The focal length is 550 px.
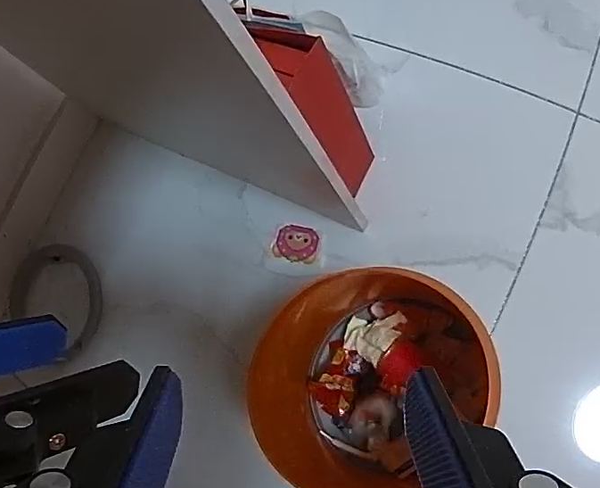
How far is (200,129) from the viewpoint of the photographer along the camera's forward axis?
2.102 feet

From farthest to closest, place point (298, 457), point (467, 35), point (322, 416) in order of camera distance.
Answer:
1. point (467, 35)
2. point (322, 416)
3. point (298, 457)

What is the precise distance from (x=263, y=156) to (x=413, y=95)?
0.29 metres

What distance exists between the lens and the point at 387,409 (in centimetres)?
64.6

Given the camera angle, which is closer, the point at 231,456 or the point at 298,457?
the point at 298,457

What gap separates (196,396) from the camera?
30.38 inches

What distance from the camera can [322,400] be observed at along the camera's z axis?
663 millimetres

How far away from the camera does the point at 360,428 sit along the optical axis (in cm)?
64.9

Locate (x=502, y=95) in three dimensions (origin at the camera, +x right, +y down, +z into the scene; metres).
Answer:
(0.297, -0.217, 0.745)

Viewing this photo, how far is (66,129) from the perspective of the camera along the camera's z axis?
92.9 centimetres

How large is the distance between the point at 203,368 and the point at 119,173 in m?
0.38

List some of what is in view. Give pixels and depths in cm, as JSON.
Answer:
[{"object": "red gift bag", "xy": [324, 103], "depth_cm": 57.8}]

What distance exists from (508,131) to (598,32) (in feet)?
0.79

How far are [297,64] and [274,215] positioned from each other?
32.8 cm

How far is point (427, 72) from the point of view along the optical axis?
0.79 meters

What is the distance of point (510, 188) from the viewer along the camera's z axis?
2.325 feet

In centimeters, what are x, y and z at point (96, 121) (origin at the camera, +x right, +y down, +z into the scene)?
(-38.2, -23.0, 96.5)

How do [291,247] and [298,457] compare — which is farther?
[291,247]
